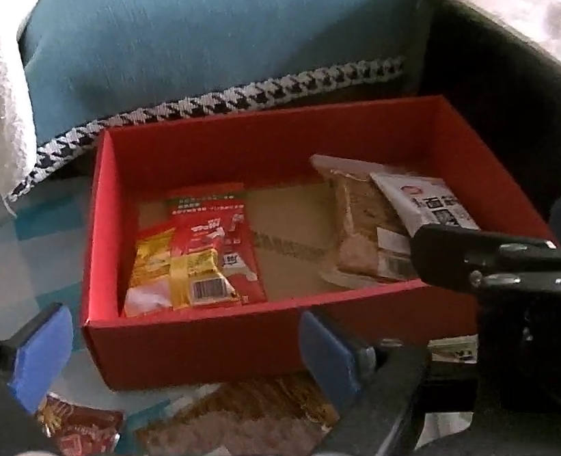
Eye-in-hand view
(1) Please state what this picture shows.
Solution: The picture shows an open red box holding several packaged items, viewed from between the dark parts of a gripper.
(2) Verify: the surface at (52,142) has smaller depth from the camera than the surface at (391,144). Answer yes or no.
Solution: Yes
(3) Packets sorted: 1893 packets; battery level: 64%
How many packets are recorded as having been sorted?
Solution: The record states that 1893 packets have been sorted.
(4) Now determine: the surface at (127,404) or the white packet @ (426,199), which is farther from the camera? Answer in a sentence.
Solution: Comparing the white packet @ (426,199) and the surface at (127,404), the more distant object is the white packet @ (426,199).
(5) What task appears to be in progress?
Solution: Packaged items appear to be being moved into or out of an open box.
(6) The surface at (127,404) to the white packet @ (426,199), how far? Answer in a sentence.
Solution: The distance from the surface at (127,404) to the white packet @ (426,199) is 25.5 cm.
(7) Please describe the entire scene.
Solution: An open red box rests on a checked cloth, with red and yellow packets on its left side and a clear packet and a white packet on its right. More packets lie in front of the box, and dark gripper parts with blue pads are visible in the foreground. Behind the box is a blue fabric surface with a black-and-white patterned trim.
(8) How far is the surface at (227,198) from where the picture was taken? Answer in a sentence.
Solution: Relative to the camera, the surface at (227,198) sits at a depth of 39.6 cm.
